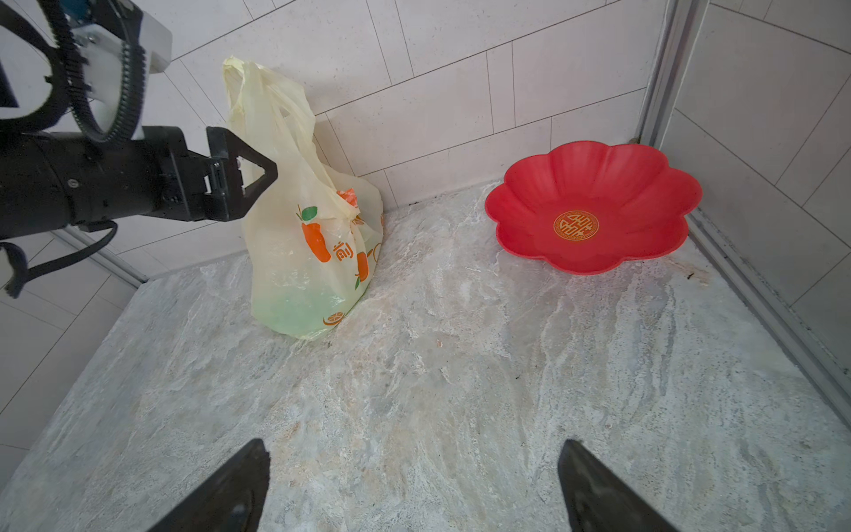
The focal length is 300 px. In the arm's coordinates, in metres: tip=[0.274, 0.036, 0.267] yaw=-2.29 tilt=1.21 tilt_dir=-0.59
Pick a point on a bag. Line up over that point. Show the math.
Bag: pixel (311, 226)
Going straight down, the gripper lands at: (499, 526)
Gap right in the picture ≈ -0.198 m
Gap up in the picture ≈ 0.313 m
Picture right, in the arm's axes = (cos(yaw), sin(yaw)) = (cos(-2.29), sin(-2.29)) = (-0.659, -0.752)
Picture up, in the arm's axes = (-sin(yaw), cos(yaw)) = (0.752, -0.659)
Move = gap right × picture right + gap up × picture up = -0.198 × (-0.659, -0.752) + 0.313 × (0.752, -0.659) = (0.366, -0.057) m
Target = tip + move = (0.274, 0.036) + (0.366, -0.057) = (0.640, -0.021) m
Distance to move = √(0.366² + (-0.057)²) = 0.370 m
Lined up before the move (within 0.02 m)? 0.370 ≥ 0.02, so no
